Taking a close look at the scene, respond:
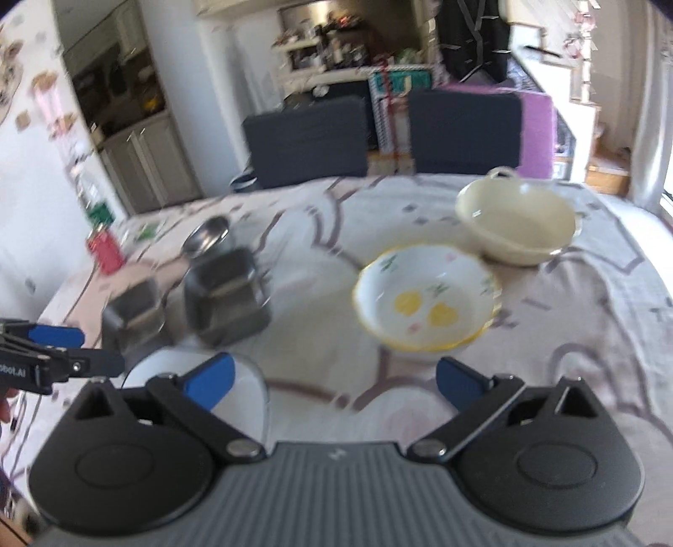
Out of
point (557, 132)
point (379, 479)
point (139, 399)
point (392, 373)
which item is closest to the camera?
point (379, 479)

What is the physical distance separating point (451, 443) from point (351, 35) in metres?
2.272

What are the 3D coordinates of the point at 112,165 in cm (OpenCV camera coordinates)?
(-210.3, -113.6, 223.5)

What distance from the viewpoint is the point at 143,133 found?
79.59 inches

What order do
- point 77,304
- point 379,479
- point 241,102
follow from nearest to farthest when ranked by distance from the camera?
point 379,479 → point 77,304 → point 241,102

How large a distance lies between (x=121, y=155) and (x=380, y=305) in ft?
9.677

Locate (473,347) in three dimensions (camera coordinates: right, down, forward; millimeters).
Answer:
(144, 65, 302)

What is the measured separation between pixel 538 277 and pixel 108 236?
0.752m

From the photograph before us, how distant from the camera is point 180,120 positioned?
1922mm

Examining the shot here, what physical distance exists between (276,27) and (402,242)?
2.398 metres

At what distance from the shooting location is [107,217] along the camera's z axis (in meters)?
0.566

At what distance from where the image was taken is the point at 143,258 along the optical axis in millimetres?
562

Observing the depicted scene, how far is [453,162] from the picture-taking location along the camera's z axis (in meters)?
0.960

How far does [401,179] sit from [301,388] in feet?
1.490

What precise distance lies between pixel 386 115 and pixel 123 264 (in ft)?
5.895

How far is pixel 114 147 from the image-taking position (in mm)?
2103

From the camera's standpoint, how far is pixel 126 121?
226.0 centimetres

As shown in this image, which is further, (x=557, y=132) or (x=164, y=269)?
(x=557, y=132)

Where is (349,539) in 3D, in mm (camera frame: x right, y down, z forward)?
(2, 37, 35)

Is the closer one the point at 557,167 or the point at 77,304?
the point at 77,304

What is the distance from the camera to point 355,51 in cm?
158.9

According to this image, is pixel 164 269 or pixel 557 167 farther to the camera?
pixel 557 167

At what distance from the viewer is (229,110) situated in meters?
1.959
